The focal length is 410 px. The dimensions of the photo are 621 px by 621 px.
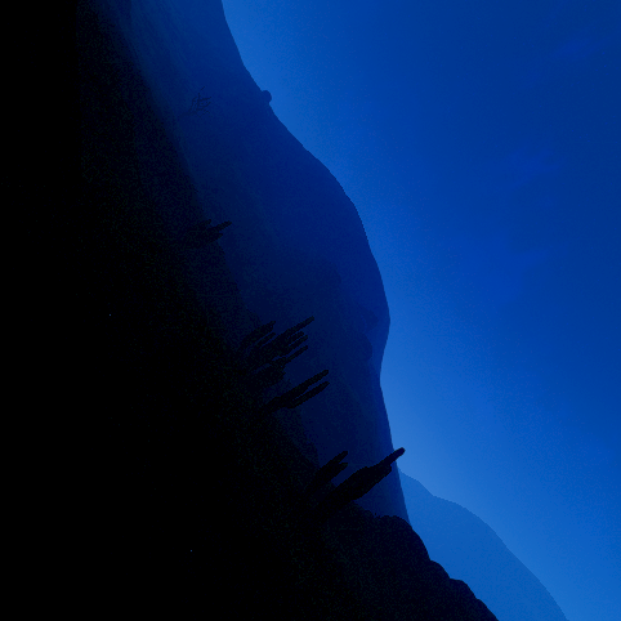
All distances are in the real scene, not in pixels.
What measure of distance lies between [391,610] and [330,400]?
1458 inches

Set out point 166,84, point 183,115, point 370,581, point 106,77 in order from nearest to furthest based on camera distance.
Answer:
point 106,77, point 370,581, point 183,115, point 166,84

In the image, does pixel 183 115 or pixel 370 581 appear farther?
pixel 183 115

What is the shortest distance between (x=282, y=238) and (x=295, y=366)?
3058 cm

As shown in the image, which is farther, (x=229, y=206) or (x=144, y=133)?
(x=229, y=206)

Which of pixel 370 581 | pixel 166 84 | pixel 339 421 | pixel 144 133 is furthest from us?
pixel 166 84

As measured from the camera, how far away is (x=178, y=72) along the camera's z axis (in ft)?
236

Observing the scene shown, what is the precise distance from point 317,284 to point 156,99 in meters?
36.5

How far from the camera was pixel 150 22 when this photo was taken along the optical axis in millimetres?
65657

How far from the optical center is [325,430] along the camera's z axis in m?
52.5

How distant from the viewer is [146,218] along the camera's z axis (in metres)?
20.2

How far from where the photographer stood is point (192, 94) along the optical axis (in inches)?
2931

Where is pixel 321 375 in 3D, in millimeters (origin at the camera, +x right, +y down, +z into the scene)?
(476, 2791, 17975)

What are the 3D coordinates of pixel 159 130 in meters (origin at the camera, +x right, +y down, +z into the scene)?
(-12.39, -14.73, 33.12)

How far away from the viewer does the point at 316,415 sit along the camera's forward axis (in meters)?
53.6

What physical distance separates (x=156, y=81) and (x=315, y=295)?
40.9m

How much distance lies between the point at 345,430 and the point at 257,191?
151ft

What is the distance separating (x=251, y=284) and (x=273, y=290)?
15.6ft

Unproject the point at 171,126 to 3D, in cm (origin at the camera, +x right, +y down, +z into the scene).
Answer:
(-1831, -2429, 5345)

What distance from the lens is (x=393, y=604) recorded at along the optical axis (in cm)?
2014

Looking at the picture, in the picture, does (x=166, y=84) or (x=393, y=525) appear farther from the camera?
(x=166, y=84)

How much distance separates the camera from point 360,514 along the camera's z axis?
21.2m

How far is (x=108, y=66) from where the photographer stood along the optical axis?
56.0 ft
